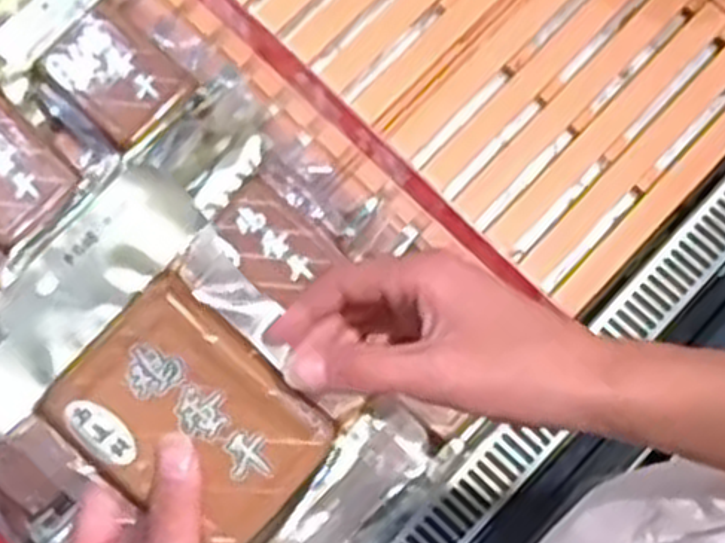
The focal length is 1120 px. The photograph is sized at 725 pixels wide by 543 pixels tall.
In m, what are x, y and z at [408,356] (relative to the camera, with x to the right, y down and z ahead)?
(0.018, 0.034, 0.446)

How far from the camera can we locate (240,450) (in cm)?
45.6

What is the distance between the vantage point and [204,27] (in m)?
0.896

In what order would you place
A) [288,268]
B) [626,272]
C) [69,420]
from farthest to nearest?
[626,272] → [288,268] → [69,420]

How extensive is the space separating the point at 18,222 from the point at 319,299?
40.4cm

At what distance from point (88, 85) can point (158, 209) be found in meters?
0.431

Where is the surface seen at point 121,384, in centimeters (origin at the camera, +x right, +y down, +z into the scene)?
(-9.6, 4.5, 44.3)

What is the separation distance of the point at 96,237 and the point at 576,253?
565 millimetres

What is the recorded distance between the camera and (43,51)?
33.79 inches

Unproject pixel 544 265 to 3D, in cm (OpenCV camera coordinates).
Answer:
(15.1, -0.5, 92.9)

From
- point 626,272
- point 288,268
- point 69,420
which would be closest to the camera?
point 69,420

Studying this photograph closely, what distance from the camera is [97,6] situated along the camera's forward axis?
846 millimetres

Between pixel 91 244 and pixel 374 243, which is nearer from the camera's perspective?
pixel 91 244

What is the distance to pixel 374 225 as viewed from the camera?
87.0 cm

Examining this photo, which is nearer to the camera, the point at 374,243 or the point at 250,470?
the point at 250,470

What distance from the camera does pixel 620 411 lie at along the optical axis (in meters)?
0.448

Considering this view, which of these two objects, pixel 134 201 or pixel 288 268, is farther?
pixel 288 268

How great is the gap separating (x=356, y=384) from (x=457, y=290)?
0.195 ft

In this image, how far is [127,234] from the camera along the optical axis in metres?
0.445

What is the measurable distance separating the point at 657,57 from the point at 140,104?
0.433 meters

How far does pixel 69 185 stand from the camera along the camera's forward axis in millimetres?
826

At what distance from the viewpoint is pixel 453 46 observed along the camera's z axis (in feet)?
3.074

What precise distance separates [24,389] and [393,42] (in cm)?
57.7
